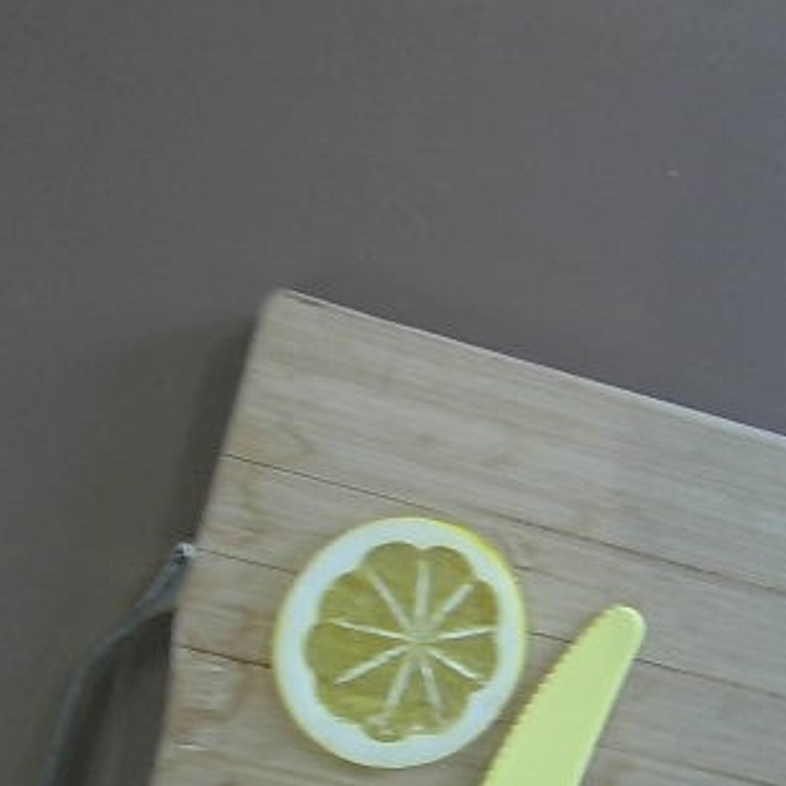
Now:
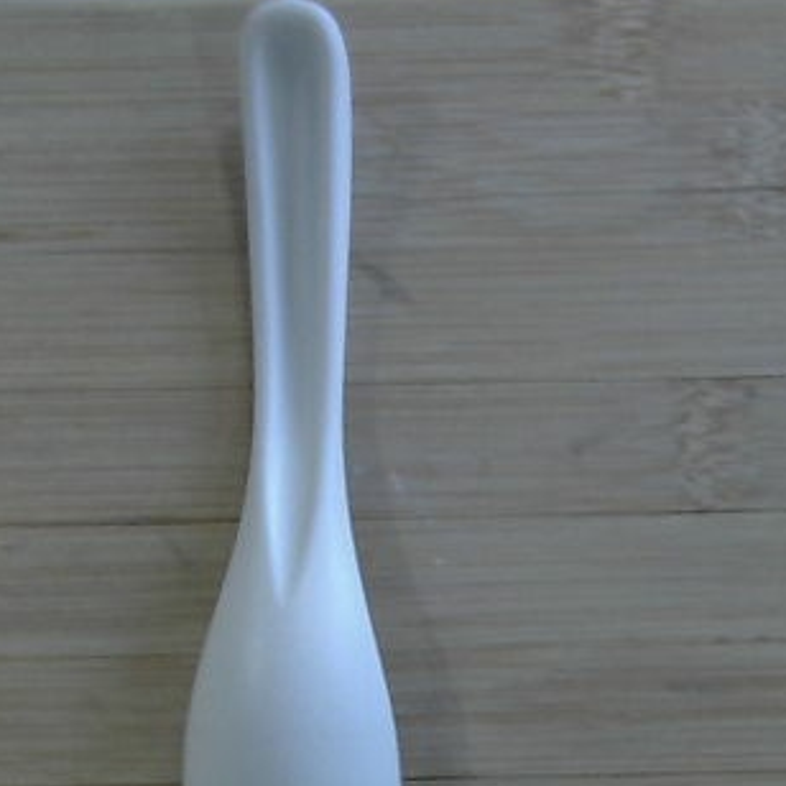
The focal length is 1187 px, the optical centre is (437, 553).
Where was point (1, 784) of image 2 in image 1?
out of view
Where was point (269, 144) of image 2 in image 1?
out of view
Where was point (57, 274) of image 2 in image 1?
out of view
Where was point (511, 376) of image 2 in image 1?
out of view
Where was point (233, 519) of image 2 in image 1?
out of view
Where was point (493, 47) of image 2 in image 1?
out of view
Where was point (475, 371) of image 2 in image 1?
out of view
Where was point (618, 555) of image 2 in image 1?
out of view
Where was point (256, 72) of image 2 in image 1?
out of view
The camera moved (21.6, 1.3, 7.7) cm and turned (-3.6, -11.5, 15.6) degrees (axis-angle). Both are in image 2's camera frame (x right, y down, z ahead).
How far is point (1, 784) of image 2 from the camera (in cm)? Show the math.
Match in image 1: out of view, so can't triangulate
Estimated depth: about 20.8 cm
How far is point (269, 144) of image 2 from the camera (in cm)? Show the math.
Match in image 1: out of view, so can't triangulate
Estimated depth: about 19.1 cm
